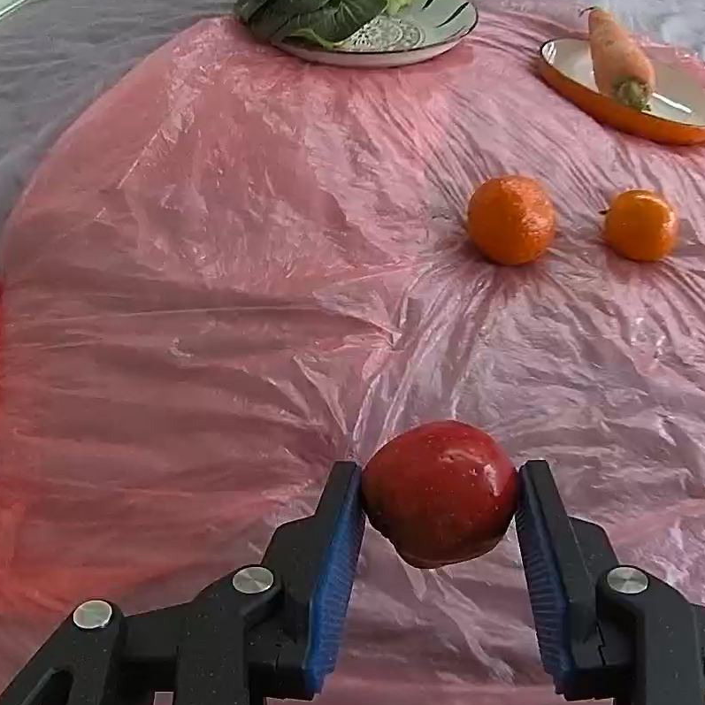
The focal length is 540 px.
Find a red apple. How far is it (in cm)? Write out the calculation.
Location: (440, 488)
Endpoints: (373, 524), (512, 463)
Span in pixels = sqrt((512 - 373)**2 + (524 - 463)**2) = 152 px
True span ~ 3.1 cm
Distance from the camera = focal length * true span / span in pixels = 540 * 3.1 / 152 = 11.0 cm
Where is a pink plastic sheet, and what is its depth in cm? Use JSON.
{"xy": [243, 285], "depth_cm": 21.2}
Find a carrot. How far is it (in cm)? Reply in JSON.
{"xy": [621, 65], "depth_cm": 36.6}
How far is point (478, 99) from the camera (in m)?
0.342
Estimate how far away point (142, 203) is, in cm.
22.2
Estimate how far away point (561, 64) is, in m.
0.399
